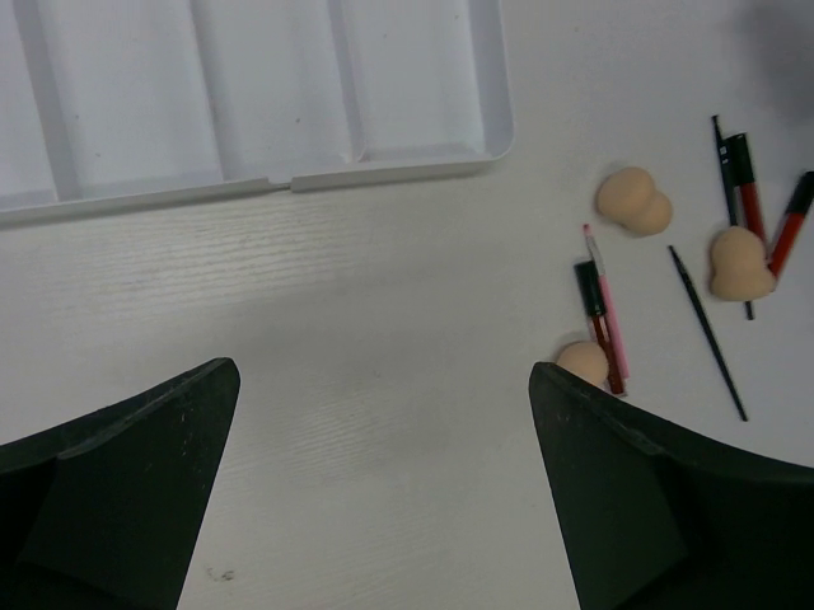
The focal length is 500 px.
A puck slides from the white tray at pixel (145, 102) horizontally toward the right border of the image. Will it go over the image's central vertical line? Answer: yes
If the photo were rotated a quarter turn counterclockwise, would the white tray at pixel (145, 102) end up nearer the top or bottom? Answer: bottom
